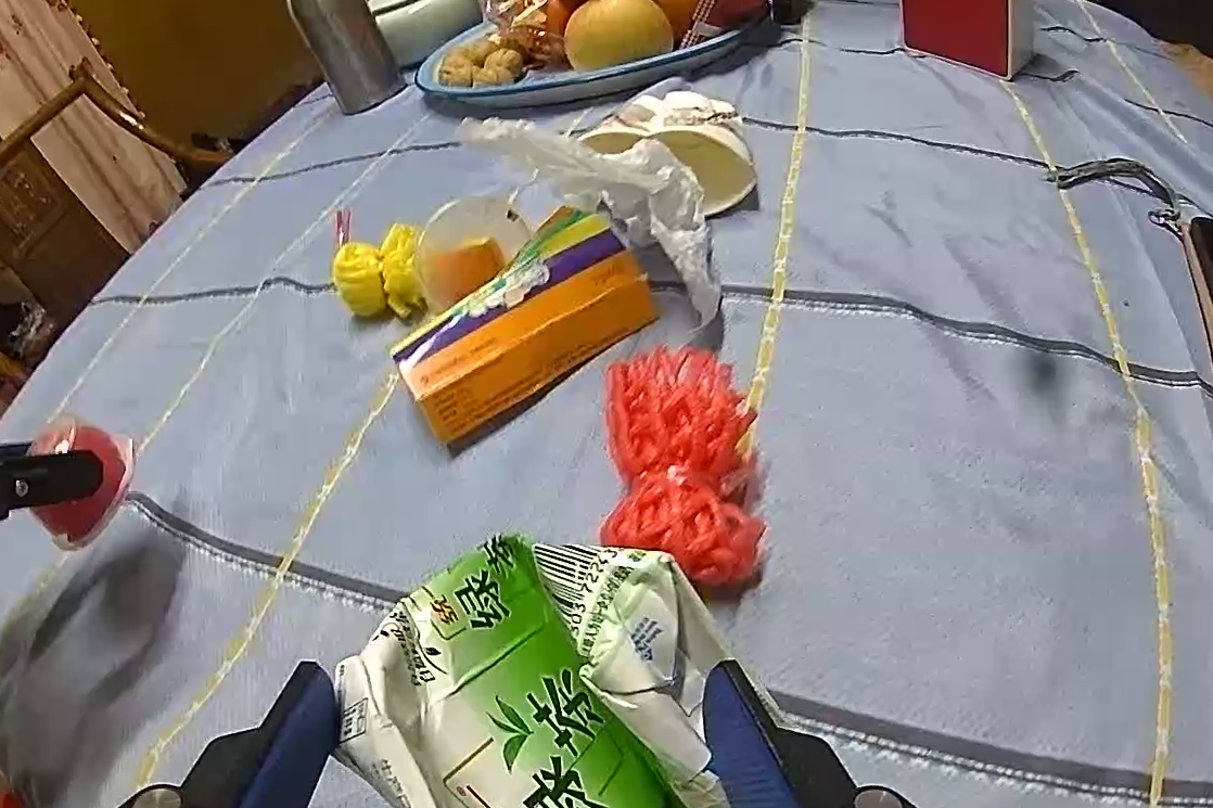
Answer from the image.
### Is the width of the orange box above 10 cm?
No.

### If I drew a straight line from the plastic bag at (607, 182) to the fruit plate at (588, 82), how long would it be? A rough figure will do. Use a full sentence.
The plastic bag and the fruit plate sit about 24 cm from each other.

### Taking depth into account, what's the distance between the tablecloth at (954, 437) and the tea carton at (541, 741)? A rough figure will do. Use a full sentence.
The segment joining the tablecloth and the tea carton has a length of 17 cm.

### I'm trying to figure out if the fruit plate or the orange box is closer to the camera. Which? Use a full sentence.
From the camera's viewpoint, the closer of the fruit plate and the orange box is the orange box.

